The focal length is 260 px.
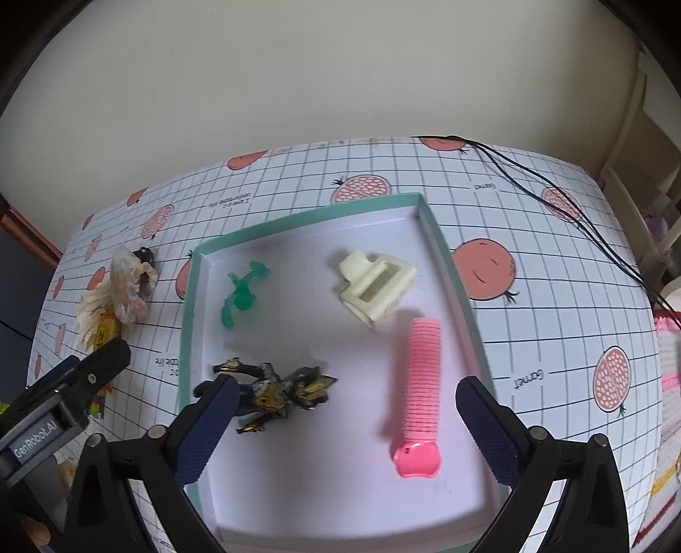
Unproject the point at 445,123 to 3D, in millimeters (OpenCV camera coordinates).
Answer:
(160, -281, 325)

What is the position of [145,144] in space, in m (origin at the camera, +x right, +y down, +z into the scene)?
(-0.415, -0.325, 0.352)

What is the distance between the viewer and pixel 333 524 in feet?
0.46

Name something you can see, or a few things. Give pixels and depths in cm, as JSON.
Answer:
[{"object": "pink ribbed roller", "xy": [419, 391], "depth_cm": 15.4}, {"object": "green-rimmed white tray", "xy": [369, 361], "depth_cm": 19.2}]

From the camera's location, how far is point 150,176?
0.41 metres

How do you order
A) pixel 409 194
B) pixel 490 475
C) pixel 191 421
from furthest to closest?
pixel 409 194, pixel 490 475, pixel 191 421

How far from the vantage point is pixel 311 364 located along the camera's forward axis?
0.648 feet

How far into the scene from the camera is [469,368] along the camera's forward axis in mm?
175

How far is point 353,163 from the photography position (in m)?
0.30

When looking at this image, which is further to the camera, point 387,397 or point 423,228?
point 423,228

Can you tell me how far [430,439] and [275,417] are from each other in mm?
114

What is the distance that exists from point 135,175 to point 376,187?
0.55 metres

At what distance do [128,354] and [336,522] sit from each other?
0.18m

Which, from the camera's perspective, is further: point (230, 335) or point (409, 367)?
point (230, 335)

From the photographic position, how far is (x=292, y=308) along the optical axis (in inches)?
8.67

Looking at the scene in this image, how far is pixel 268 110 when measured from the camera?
13.04 inches

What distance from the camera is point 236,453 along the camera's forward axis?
17.4cm

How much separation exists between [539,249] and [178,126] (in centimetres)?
59.3
